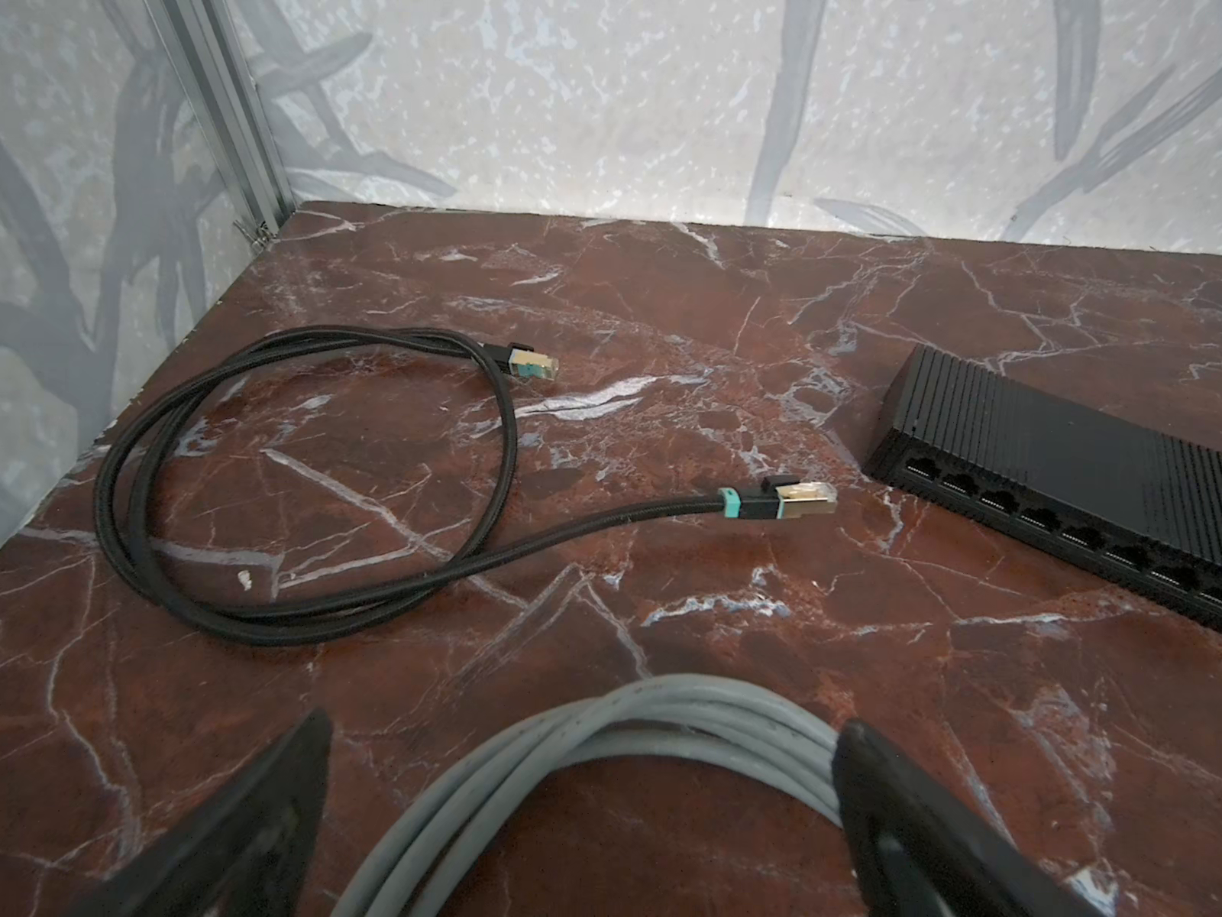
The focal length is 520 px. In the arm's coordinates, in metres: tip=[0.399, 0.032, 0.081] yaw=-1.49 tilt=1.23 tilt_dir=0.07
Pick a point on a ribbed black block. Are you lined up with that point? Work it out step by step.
Ribbed black block: at (1180, 520)
Spot straight below the gripper: (568, 836)
Error right in the picture: about 0.225 m
Error up in the picture: about 0.085 m
Picture right, in the arm's axes = (cos(yaw), sin(yaw)) = (cos(-1.49), sin(-1.49)) = (0.081, -0.997)
Picture up, in the arm's axes = (-sin(yaw), cos(yaw)) = (0.997, 0.081)
Move = error right * picture right + error up * picture up = 0.225 * (0.081, -0.997) + 0.085 * (0.997, 0.081) = (0.103, -0.217) m
Goal = tip + move = (0.399, 0.032) + (0.103, -0.217) = (0.502, -0.185) m
Length of the move = sqrt(0.103^2 + (-0.217)^2) = 0.240 m
Lined up (within 0.02 m)? 0.240 >= 0.02, so no
